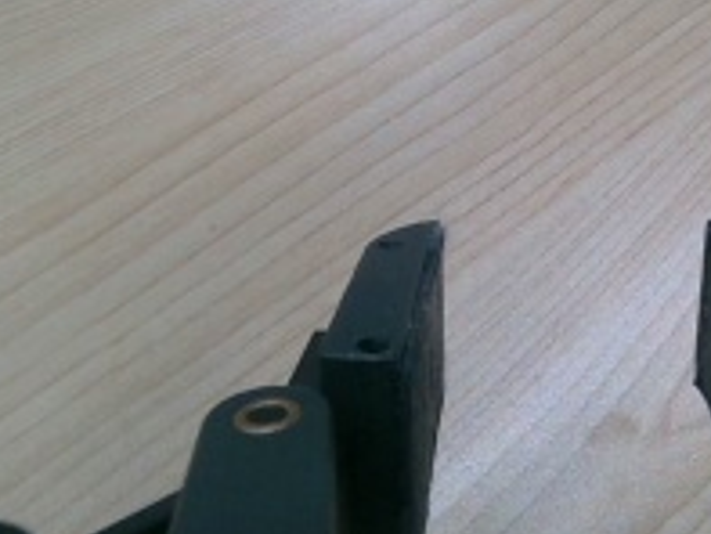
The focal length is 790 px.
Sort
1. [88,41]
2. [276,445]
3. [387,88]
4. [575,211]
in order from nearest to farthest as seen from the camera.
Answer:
[276,445]
[575,211]
[387,88]
[88,41]

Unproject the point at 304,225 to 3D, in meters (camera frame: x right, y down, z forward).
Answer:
(-0.011, -0.010, 0.189)

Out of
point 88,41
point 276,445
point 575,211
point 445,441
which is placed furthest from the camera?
point 88,41

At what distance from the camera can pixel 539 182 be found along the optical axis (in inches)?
7.35

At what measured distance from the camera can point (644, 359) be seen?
160 millimetres

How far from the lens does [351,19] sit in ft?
0.734

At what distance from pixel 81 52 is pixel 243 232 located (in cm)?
8.0

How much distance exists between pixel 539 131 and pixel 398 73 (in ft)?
0.138

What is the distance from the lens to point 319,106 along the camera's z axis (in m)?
0.208

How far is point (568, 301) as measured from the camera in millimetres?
169

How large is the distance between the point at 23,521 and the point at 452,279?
96 mm

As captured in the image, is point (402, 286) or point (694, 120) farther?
point (694, 120)

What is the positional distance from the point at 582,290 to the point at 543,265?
0.036 ft

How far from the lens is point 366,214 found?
18.8 cm

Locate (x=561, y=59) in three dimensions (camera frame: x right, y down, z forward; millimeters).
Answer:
(56, -57, 207)

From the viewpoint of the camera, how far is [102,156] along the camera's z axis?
20.8cm

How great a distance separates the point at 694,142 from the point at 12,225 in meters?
0.167

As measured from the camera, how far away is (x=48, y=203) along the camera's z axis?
202 mm

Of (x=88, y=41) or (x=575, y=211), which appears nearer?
(x=575, y=211)

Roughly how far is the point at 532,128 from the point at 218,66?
87 millimetres

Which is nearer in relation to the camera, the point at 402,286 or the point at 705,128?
the point at 402,286

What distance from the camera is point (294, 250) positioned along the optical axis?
0.186 metres

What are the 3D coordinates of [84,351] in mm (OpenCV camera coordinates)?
(-56, 18, 180)
